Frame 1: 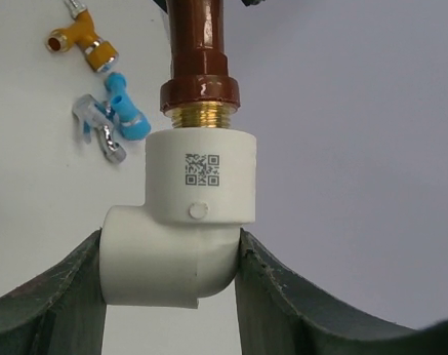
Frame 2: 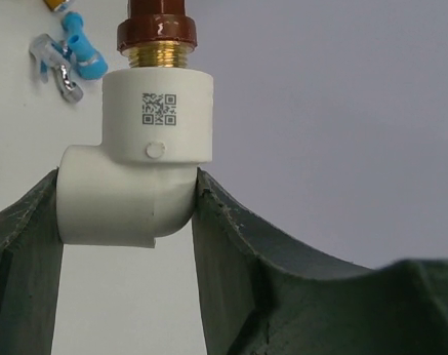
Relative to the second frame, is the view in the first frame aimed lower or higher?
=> Higher.
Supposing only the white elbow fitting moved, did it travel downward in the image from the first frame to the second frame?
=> No.
